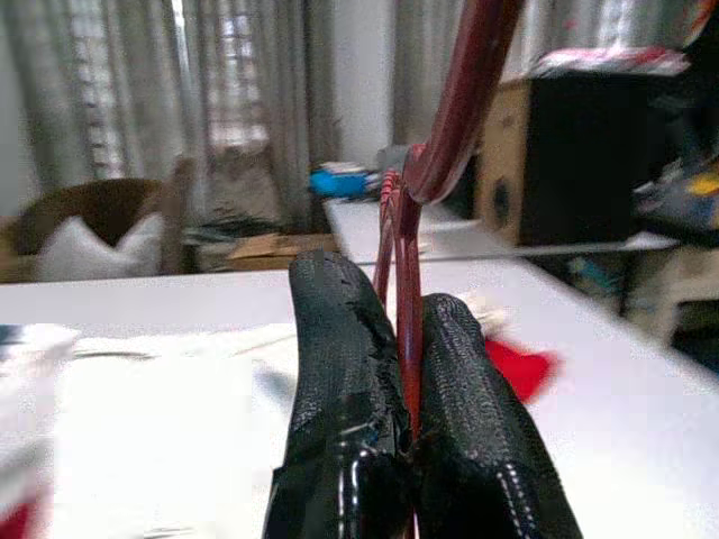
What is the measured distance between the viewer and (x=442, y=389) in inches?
2.62

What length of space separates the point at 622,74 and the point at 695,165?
0.329m

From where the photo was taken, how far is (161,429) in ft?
0.897

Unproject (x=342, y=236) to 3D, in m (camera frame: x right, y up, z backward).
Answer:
(-0.043, 0.066, -1.076)

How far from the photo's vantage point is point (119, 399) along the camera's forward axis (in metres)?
0.287

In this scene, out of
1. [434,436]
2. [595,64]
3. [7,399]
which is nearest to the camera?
[434,436]

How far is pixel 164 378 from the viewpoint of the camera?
0.303 metres

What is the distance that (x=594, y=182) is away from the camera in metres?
0.906

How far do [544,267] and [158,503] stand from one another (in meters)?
0.879

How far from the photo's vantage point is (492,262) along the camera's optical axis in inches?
34.12

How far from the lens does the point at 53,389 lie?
0.286 meters

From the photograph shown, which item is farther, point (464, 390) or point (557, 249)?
point (557, 249)

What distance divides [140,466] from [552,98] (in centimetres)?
88.6

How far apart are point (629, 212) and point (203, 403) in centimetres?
94.5

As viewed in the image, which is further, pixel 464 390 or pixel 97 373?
pixel 97 373

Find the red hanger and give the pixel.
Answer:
[455,112]

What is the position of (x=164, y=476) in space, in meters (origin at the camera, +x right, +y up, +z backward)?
(-0.109, -0.119, -0.251)

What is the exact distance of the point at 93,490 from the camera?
24.3 cm
